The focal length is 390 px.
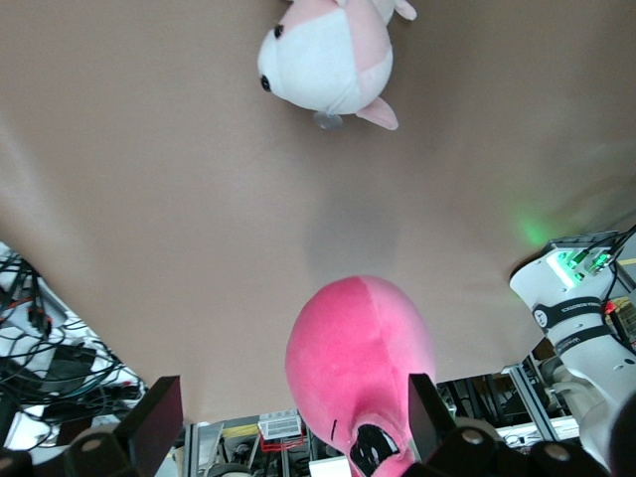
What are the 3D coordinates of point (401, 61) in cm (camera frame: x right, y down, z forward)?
(10.1, -22.1, 47.3)

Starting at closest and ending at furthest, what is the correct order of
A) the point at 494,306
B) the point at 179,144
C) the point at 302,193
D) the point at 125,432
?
the point at 125,432 < the point at 179,144 < the point at 302,193 < the point at 494,306

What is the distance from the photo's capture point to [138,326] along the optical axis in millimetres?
814

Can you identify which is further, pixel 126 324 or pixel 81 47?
pixel 126 324

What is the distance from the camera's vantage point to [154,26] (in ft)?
1.326

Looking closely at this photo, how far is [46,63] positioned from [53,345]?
669mm

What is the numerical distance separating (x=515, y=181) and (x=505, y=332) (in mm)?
633

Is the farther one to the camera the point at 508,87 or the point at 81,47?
the point at 508,87

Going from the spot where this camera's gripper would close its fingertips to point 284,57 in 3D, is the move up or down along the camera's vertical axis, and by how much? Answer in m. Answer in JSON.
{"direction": "up", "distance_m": 0.208}

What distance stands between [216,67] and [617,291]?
927 mm

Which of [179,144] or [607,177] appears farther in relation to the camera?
[607,177]

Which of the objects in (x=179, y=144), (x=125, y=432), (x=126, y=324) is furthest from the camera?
(x=126, y=324)

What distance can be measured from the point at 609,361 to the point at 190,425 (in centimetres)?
129.9

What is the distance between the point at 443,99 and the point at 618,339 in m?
0.570

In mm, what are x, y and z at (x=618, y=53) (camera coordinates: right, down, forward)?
(396, -248, 507)

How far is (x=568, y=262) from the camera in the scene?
0.806 m

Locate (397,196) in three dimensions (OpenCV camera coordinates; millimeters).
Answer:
(128, -73, 644)

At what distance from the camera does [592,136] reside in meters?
0.610

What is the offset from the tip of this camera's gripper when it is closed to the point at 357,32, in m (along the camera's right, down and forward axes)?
(0.040, -0.223, 0.136)

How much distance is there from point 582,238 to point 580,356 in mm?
250

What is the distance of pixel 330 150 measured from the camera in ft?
1.823

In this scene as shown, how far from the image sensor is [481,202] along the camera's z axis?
0.687m

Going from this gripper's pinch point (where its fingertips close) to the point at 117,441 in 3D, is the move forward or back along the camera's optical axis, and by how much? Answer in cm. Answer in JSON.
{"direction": "back", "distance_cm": 5.6}

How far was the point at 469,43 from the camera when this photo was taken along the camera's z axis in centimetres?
46.7

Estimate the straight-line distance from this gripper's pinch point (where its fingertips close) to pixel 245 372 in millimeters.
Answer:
957

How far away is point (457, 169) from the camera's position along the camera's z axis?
2.030 feet

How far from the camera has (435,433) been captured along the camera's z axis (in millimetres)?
114
